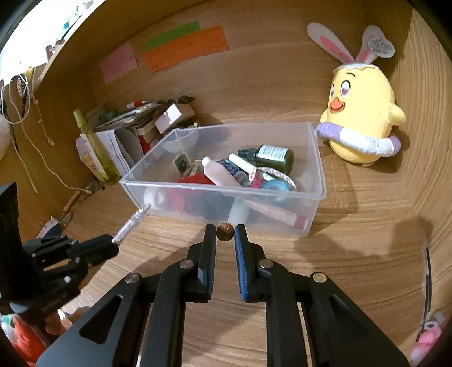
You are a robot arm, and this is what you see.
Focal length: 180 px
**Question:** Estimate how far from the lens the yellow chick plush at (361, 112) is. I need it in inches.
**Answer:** 6.8 inches

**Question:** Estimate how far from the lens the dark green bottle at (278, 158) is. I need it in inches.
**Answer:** 9.6 inches

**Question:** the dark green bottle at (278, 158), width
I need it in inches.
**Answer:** 1.3 inches

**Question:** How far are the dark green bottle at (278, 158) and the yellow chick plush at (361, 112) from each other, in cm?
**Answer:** 15.0 centimeters

